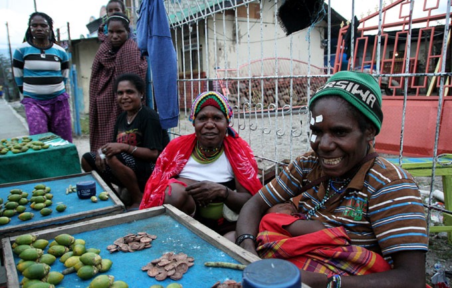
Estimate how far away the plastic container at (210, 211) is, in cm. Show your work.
Endpoints: (199, 210), (223, 210)
Actual span ≈ 19.6 cm
Span in the image = 223 - 199 = 24 px
Focal length ≈ 320 px
Depth = focal length × actual span / span in the image = 320 × 19.6 / 24 = 261.3 cm
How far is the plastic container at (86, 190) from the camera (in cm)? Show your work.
Endpoints: (76, 189), (96, 189)
Actual span ≈ 16.7 cm
Span in the image = 96 - 76 = 20 px
Depth = focal length × actual span / span in the image = 320 × 16.7 / 20 = 267.2 cm
